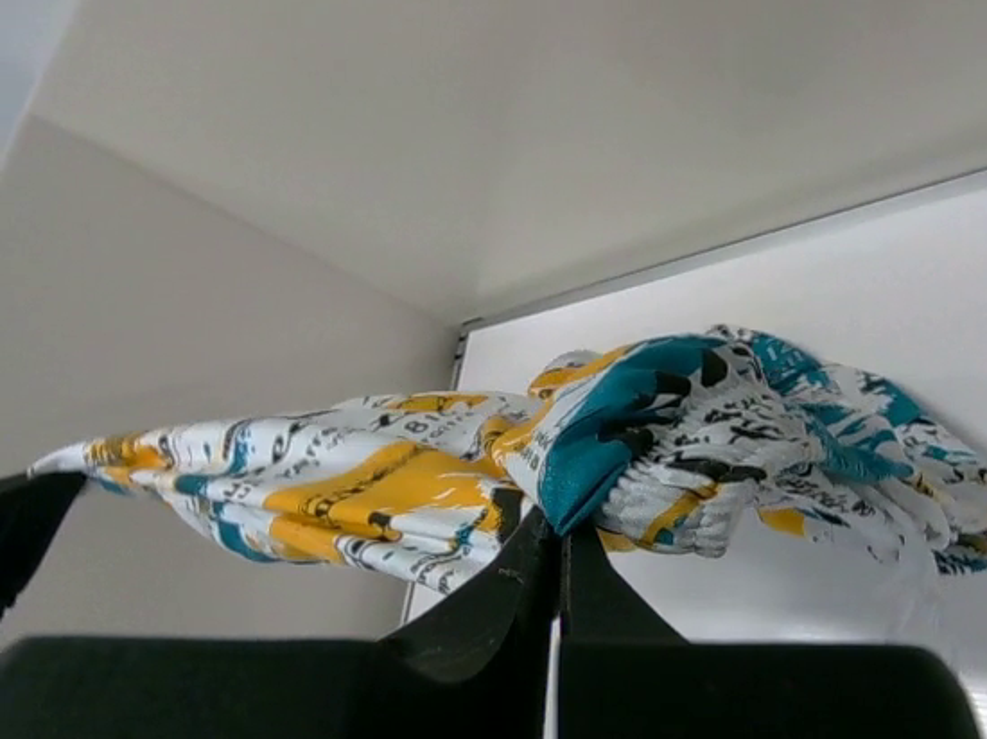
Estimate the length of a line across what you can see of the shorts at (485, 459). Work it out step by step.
Actual size ≈ 62.0 cm
Endpoints: (34, 463), (982, 455)
Size in pixels = √((982 − 34)² + (463 − 455)²) = 948 px
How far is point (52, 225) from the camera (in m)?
0.715
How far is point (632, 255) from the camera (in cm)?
81.2
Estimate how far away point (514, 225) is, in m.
0.780
